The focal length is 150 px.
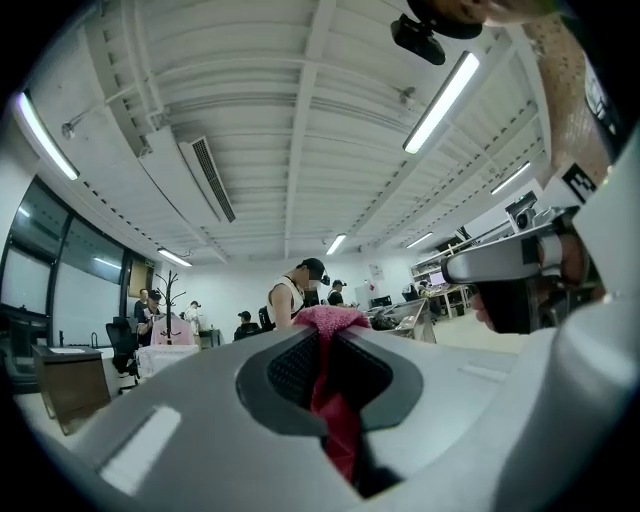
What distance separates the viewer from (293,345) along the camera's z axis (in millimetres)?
70

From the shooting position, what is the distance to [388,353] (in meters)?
0.060

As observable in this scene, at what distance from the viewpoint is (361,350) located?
0.068 m

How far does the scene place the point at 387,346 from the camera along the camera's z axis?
65 millimetres

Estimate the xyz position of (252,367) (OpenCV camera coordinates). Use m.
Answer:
(-0.029, 0.050, 0.049)

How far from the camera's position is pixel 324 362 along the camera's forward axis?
0.092m

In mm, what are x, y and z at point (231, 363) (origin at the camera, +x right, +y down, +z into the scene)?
(-39, 49, 48)

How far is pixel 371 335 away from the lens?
0.079 metres

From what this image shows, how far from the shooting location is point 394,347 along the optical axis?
0.064 meters

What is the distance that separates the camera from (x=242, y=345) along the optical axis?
0.207 feet

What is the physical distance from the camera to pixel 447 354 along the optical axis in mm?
48

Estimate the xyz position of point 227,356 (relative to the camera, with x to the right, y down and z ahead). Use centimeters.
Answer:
(-4.3, 5.0, 5.2)
